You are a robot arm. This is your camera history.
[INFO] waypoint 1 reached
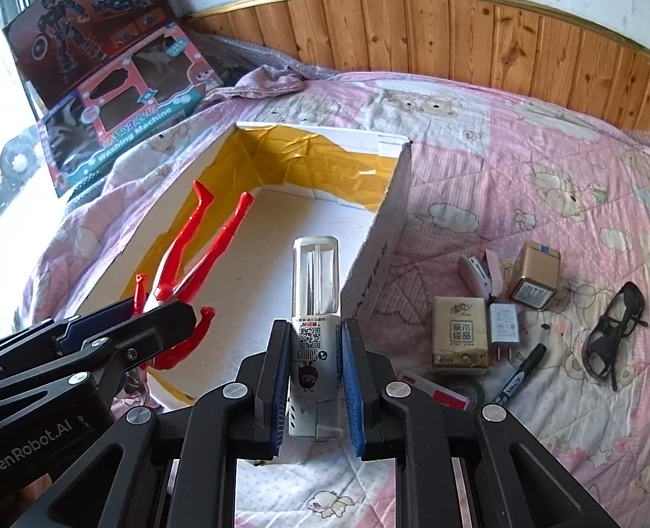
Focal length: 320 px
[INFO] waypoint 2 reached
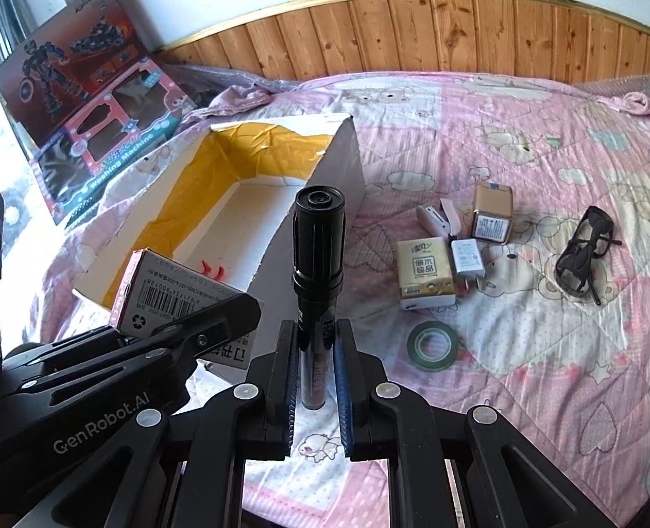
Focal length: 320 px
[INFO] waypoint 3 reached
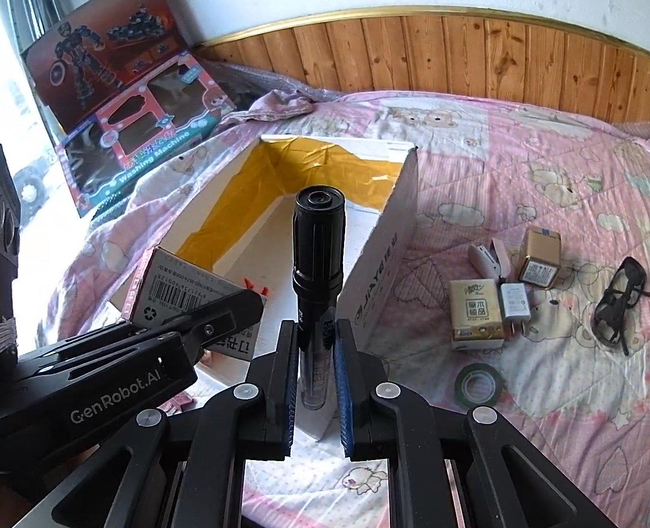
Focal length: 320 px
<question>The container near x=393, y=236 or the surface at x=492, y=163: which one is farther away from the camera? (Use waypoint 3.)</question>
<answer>the surface at x=492, y=163</answer>
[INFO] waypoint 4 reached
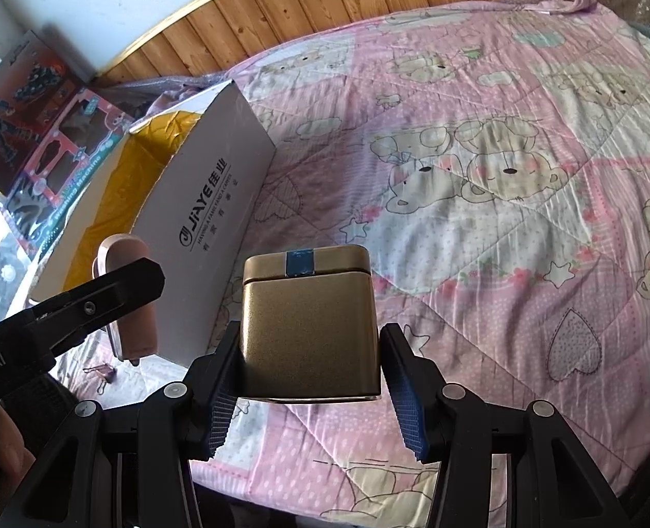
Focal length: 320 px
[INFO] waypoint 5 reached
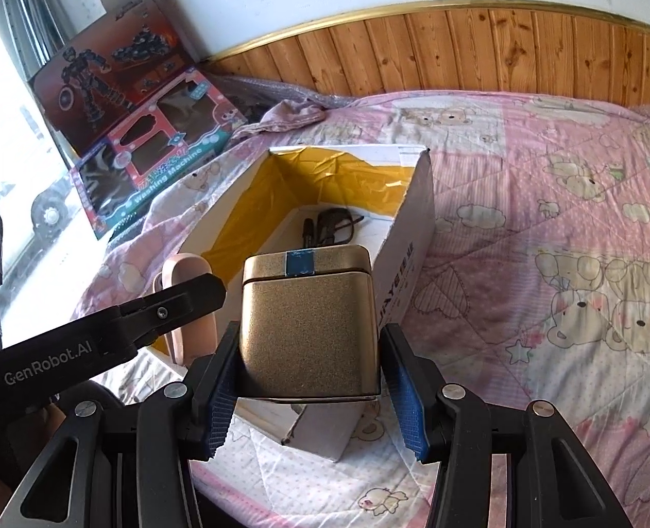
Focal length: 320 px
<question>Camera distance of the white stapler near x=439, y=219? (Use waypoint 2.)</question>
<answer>0.351 m</answer>
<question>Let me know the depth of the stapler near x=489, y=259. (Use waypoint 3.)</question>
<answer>0.338 m</answer>
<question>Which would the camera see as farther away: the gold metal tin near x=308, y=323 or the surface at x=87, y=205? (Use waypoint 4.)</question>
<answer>the surface at x=87, y=205</answer>
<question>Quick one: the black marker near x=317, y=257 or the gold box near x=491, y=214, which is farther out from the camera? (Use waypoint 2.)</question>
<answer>the gold box</answer>
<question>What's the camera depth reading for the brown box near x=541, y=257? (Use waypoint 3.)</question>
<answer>0.292 m</answer>
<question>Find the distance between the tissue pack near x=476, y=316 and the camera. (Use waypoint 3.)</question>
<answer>0.290 m</answer>
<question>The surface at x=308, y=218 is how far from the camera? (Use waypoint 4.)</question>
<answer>0.325 m</answer>
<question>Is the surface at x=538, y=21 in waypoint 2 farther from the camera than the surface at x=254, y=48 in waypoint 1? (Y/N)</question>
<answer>N</answer>
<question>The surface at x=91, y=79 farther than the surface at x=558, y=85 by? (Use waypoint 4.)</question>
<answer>0.412 m</answer>
